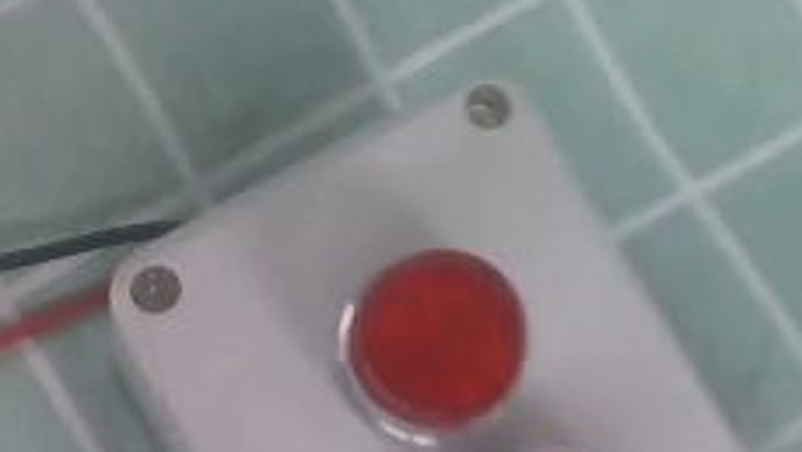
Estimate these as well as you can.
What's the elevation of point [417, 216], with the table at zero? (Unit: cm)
6.4 centimeters
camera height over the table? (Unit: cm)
37.9 centimeters
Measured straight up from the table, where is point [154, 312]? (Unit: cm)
6.3 centimeters
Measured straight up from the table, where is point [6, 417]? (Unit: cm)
0.0 centimeters
